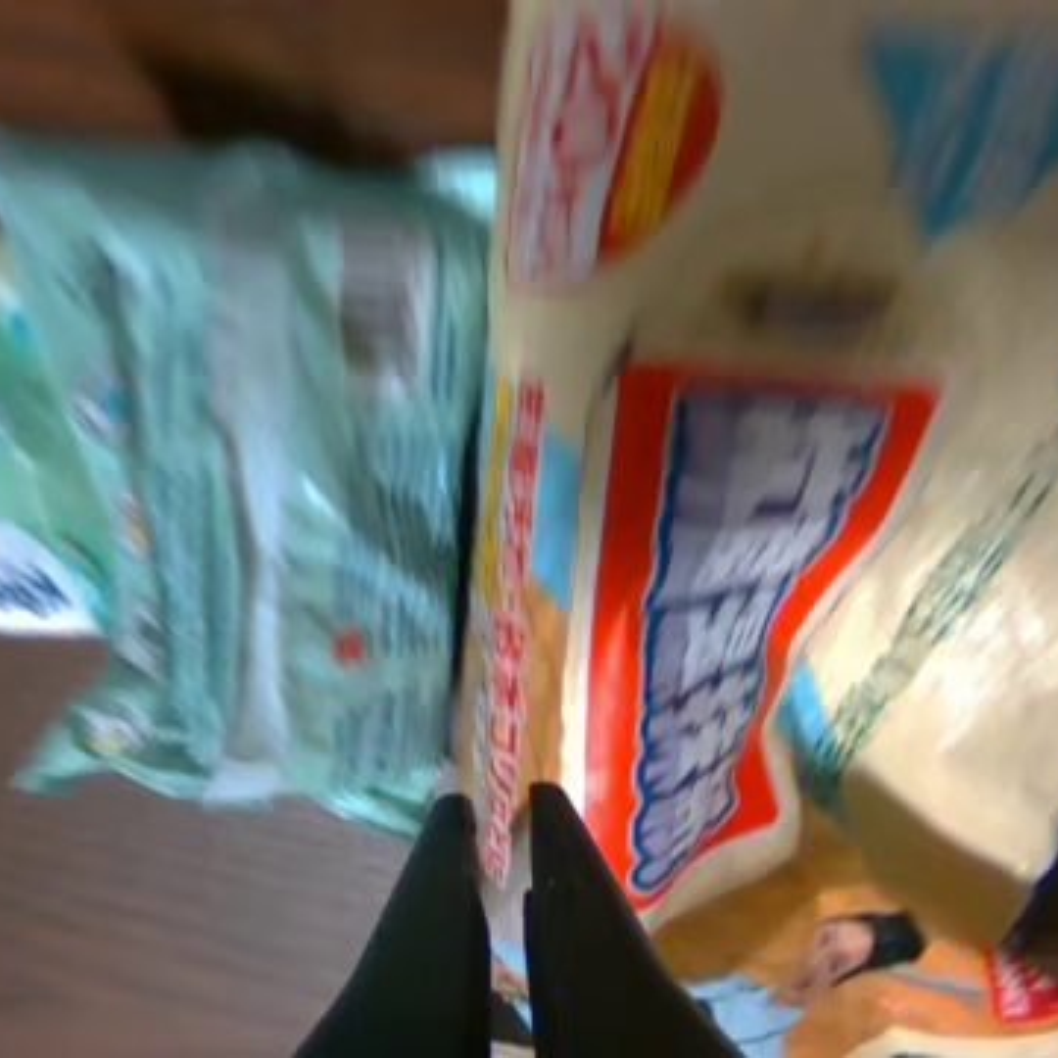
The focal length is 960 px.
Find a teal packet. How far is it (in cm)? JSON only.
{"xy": [254, 283], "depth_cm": 14.1}
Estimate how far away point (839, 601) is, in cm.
12.9
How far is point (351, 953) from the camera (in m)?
0.215
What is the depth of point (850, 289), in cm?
11.0
